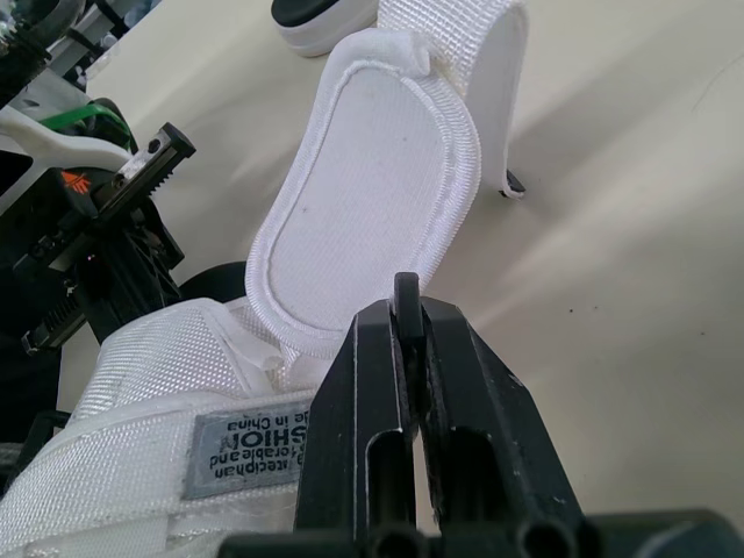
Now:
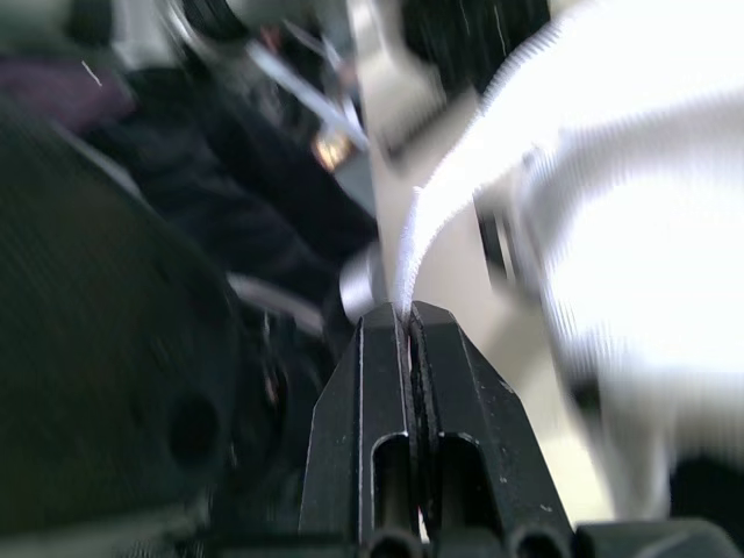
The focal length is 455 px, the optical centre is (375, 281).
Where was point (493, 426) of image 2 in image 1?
on the gripper
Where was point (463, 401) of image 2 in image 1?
on the gripper
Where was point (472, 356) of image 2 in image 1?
on the gripper
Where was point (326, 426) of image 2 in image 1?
on the gripper
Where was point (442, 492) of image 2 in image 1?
on the gripper
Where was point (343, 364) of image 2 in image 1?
on the gripper
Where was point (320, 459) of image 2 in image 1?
on the gripper
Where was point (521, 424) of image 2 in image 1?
on the gripper
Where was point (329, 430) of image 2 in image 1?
on the gripper
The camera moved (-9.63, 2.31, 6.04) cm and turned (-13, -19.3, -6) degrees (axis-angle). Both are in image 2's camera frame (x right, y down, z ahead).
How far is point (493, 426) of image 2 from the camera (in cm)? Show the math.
Match in image 1: it moves with the camera, so can't triangulate
Depth by eye ≈ 6.2 cm
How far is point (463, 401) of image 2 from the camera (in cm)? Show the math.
Match in image 1: it moves with the camera, so can't triangulate
Depth by eye ≈ 6.5 cm
